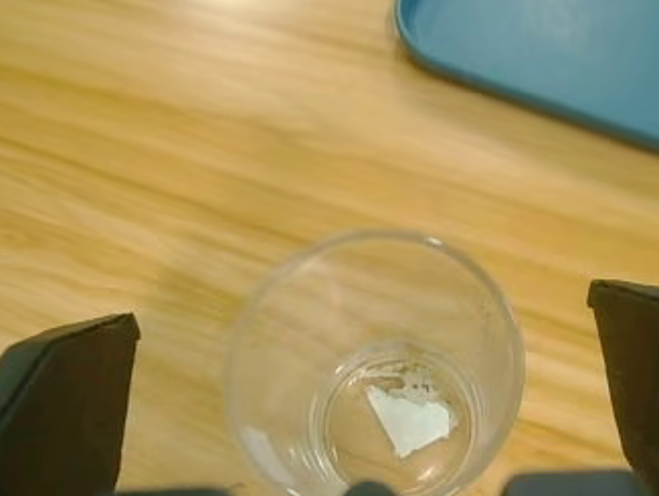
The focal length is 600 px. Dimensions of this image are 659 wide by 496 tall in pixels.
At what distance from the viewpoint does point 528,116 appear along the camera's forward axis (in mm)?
262

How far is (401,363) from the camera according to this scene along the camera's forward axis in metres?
0.223

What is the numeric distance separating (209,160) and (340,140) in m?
0.060

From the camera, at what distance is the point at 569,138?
9.95 inches

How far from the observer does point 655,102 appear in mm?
249

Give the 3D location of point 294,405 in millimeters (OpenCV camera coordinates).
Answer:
(-14, 59, 222)

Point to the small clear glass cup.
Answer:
[374,369]

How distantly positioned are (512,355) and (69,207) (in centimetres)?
20.7

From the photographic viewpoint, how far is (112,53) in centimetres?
32.7

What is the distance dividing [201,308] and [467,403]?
4.54 inches

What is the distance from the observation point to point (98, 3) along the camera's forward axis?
346 millimetres

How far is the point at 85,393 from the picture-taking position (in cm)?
10.0

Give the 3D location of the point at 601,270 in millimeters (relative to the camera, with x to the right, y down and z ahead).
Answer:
(103, 8, 224)

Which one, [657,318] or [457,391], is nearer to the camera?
[657,318]

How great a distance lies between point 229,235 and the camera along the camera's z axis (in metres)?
0.264

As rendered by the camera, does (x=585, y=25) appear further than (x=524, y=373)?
Yes

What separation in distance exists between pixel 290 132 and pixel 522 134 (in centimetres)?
10.1

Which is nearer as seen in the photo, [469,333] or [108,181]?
[469,333]
